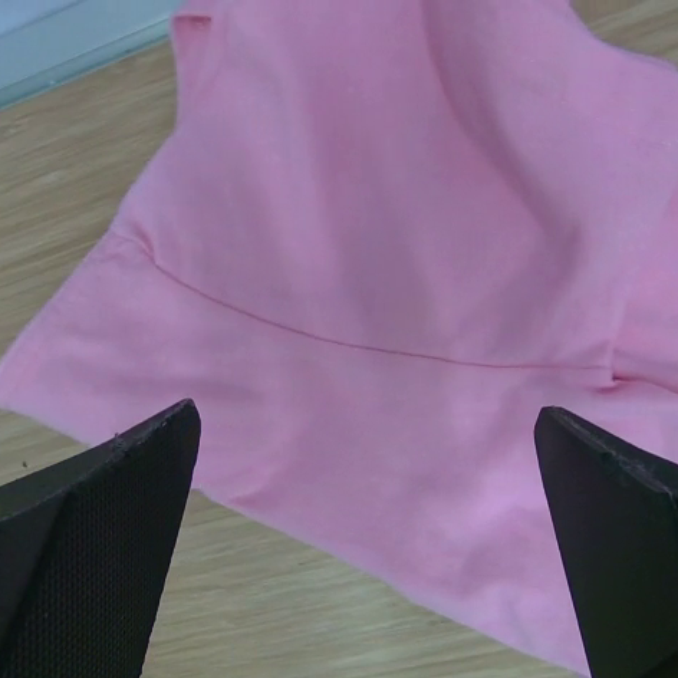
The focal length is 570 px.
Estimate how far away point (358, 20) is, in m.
0.220
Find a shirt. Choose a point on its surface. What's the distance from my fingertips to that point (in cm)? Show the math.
Where the fingertips would meet: at (372, 417), depth ≈ 14.9 cm
Shirt: at (398, 288), depth ≈ 22.8 cm
Ahead = object depth − fingertip depth = 22.8 − 14.9 = 7.9 cm
Right of the fingertips ≈ 0.9 cm
Down from the fingertips ≈ -4.2 cm
Distance = √(ahead² + right² + down²) = √(7.9² + 0.9² + (-4.2)²) = 9.0 cm
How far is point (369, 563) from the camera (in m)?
0.242
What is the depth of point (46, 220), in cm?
25.1
